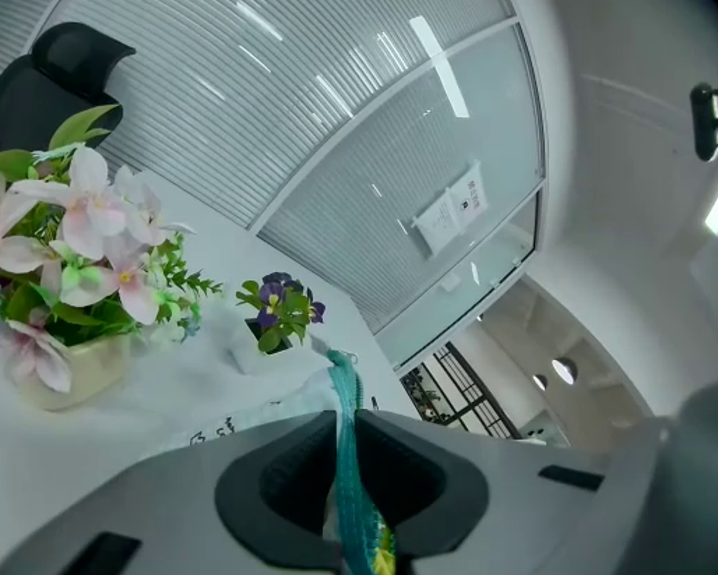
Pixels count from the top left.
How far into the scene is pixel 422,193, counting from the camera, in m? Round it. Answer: 0.95 m
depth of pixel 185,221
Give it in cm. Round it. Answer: 43 cm
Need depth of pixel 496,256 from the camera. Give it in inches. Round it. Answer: 70 in
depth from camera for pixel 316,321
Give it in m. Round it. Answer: 0.30 m
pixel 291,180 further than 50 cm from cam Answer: yes
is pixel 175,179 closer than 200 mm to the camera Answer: no
